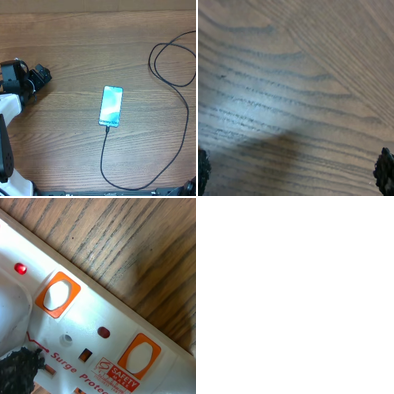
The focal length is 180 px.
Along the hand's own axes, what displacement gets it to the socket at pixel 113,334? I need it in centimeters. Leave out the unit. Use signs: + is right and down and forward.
[-0.4, -1.3, 0.6]
